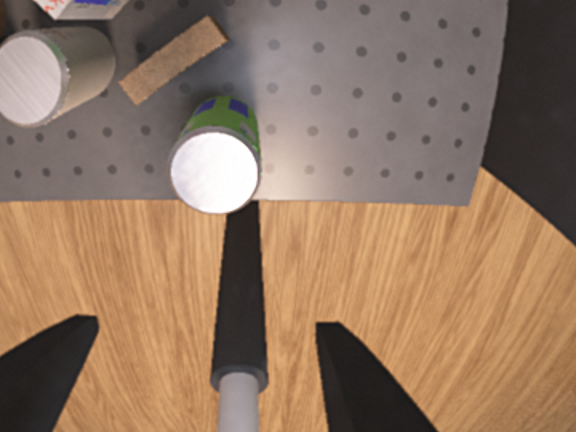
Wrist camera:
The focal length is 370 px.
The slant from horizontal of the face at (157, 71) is 0 degrees.
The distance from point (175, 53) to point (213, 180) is 11 cm.
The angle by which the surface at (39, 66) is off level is 0 degrees.
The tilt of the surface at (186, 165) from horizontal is 0 degrees.
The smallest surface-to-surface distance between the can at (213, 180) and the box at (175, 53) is 4 cm.
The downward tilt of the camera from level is 61 degrees.
